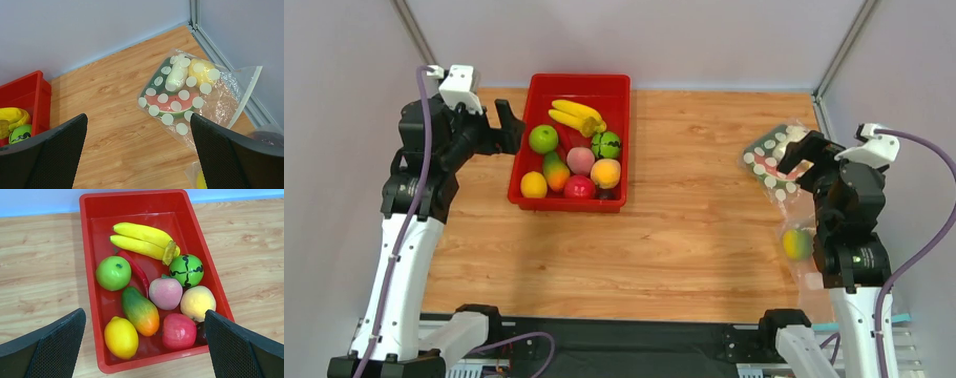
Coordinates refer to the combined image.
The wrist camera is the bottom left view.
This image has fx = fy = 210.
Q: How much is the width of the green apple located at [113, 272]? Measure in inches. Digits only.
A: 3.0
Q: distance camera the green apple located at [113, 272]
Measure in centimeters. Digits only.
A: 45.2
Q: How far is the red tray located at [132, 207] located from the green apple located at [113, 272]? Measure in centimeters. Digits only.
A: 23.6
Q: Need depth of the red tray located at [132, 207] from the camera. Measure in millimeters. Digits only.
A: 583
